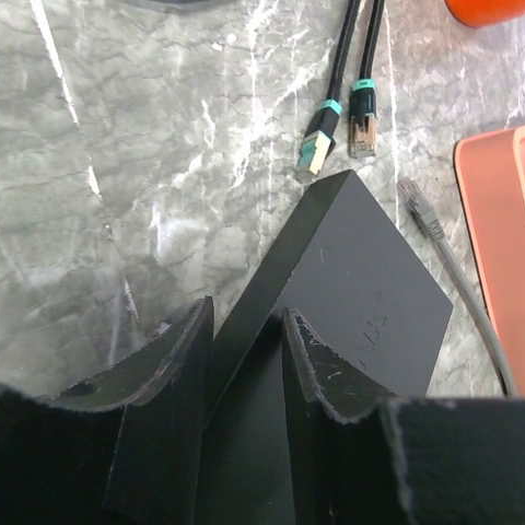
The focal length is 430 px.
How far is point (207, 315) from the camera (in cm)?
13.9
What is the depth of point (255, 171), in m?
0.187
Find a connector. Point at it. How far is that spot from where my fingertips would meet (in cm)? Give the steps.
Where the fingertips would meet: at (249, 316), depth ≈ 14.9 cm
Connector: at (361, 108), depth ≈ 22.5 cm
Ahead = object depth - fingertip depth = 22.5 - 14.9 = 7.6 cm
Right of the fingertips ≈ 5.6 cm
Down from the fingertips ≈ -10.0 cm
Distance = sqrt(ahead^2 + right^2 + down^2) = sqrt(7.6^2 + 5.6^2 + (-10.0)^2) = 13.8 cm
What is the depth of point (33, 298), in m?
0.128
